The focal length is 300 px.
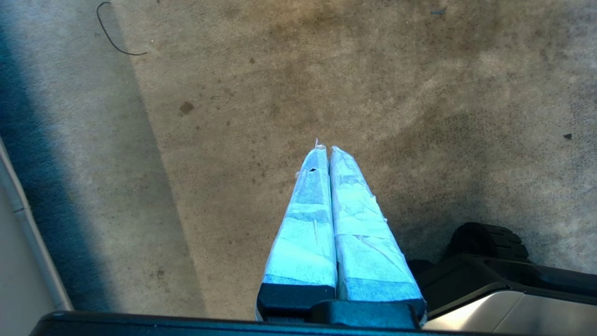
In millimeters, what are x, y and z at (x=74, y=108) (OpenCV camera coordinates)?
(-389, -112, 518)

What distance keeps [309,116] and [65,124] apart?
1.409ft

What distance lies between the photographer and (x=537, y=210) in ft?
1.817

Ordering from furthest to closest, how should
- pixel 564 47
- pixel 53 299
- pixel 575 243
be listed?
pixel 575 243 → pixel 564 47 → pixel 53 299

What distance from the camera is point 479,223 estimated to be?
50.6 centimetres

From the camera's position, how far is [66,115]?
0.521 meters

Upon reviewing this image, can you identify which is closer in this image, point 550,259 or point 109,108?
point 109,108

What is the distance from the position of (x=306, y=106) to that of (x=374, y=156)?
0.149m

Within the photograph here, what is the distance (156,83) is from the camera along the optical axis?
0.507m

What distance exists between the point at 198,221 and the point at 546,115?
64.7 centimetres

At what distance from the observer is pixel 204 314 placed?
609mm

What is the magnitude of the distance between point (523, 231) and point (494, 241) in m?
0.166

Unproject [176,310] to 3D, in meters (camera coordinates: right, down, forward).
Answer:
(-0.249, 0.281, 0.608)

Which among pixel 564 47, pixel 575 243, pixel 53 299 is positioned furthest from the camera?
pixel 575 243

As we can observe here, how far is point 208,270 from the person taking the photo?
588 mm

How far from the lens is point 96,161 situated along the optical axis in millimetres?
539

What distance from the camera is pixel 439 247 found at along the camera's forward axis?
22.53 inches

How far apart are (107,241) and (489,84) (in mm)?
749

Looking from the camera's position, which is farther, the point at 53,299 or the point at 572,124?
the point at 572,124

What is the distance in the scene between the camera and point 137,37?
49.1cm

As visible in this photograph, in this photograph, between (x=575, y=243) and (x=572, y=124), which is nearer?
(x=572, y=124)

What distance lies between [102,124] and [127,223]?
0.610 feet

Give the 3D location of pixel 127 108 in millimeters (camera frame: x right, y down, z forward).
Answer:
(-297, -110, 517)
